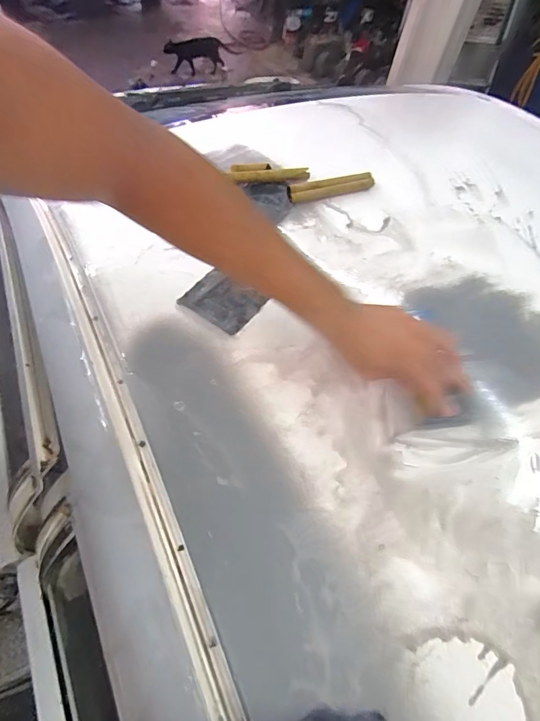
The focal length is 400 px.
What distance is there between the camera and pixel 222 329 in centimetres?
48.7

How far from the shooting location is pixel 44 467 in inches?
18.20

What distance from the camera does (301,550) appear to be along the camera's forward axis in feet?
1.220

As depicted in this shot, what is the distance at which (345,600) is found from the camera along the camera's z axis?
0.352 meters

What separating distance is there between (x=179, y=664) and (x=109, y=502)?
156 millimetres

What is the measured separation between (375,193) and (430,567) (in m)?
0.528

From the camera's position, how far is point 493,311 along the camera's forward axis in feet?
1.677

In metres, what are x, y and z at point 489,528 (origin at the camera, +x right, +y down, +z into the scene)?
(0.209, 0.161, 0.382)

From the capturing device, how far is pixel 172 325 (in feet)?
1.620

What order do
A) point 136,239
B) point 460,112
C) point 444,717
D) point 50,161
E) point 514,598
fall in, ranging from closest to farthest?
point 50,161
point 444,717
point 514,598
point 136,239
point 460,112

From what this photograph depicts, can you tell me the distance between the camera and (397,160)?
0.694 m

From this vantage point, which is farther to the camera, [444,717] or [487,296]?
[487,296]

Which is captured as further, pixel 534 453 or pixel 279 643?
pixel 534 453

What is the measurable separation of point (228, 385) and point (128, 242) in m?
0.275

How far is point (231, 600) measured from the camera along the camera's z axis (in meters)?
0.355

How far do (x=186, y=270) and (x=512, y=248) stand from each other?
463 mm

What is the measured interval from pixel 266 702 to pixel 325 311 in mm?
335

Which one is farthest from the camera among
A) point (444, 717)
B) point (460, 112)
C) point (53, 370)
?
point (460, 112)

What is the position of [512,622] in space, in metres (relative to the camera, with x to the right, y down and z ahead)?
(0.207, 0.225, 0.342)

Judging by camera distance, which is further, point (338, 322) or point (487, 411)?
point (487, 411)

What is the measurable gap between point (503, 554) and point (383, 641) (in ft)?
0.451

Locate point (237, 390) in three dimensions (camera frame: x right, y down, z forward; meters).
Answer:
(-0.037, 0.034, 0.447)

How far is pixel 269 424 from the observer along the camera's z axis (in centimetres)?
42.7
